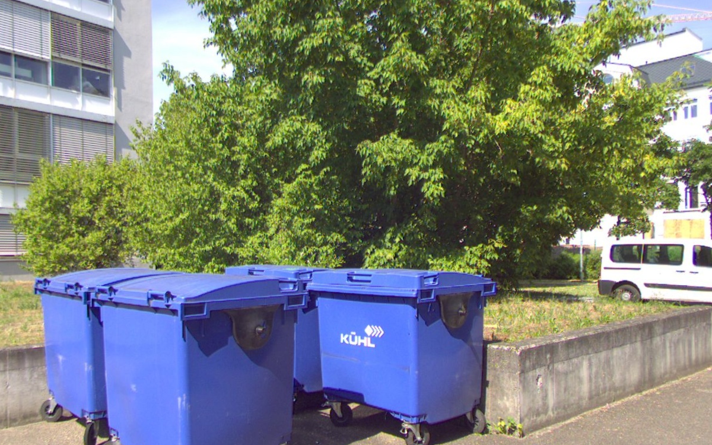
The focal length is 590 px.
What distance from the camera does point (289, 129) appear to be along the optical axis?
825 cm

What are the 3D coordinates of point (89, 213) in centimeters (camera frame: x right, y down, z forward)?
(-632, -23, 1337)

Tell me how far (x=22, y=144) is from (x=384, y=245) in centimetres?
1285

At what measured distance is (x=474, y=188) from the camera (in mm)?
11801

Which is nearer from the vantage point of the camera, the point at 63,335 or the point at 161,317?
the point at 161,317

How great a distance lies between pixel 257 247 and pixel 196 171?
1486 mm

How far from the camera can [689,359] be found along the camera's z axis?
782 cm

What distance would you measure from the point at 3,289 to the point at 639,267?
16.9m

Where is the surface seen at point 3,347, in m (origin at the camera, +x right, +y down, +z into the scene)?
(-3.04, 1.04, 4.71)

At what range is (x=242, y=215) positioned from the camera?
10044 mm

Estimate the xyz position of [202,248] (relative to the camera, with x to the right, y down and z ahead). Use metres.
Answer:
(-2.68, 0.44, 10.03)

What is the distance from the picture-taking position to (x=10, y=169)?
16276 millimetres

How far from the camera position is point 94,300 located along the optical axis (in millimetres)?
3954

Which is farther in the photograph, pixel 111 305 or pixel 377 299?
pixel 377 299

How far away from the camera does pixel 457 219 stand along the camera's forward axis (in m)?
11.1

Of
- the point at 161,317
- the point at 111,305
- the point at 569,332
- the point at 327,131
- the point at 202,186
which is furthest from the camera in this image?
the point at 202,186

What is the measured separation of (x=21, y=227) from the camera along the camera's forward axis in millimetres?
13493

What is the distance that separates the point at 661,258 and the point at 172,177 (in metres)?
14.4

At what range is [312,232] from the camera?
30.7 ft

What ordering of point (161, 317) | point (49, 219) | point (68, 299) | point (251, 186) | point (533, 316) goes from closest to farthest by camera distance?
1. point (161, 317)
2. point (68, 299)
3. point (533, 316)
4. point (251, 186)
5. point (49, 219)

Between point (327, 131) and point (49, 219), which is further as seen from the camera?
point (49, 219)

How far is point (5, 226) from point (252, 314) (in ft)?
51.5

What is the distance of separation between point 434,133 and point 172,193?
4.24 meters
